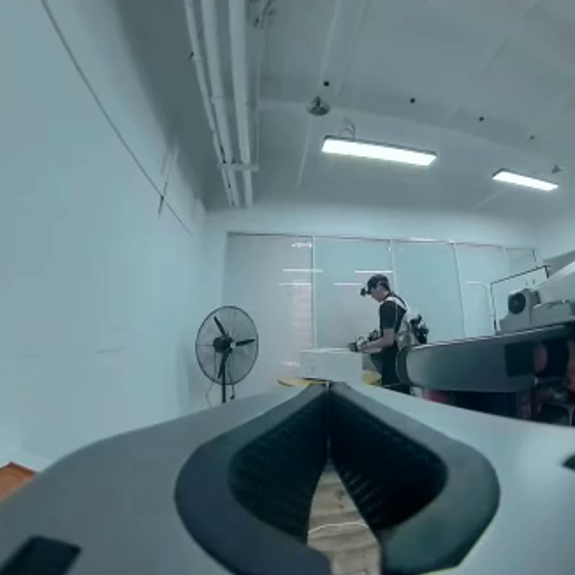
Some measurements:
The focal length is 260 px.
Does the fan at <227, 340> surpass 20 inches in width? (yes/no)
Yes.
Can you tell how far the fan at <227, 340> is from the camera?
It's roughly 253.2 centimetres from the lens.
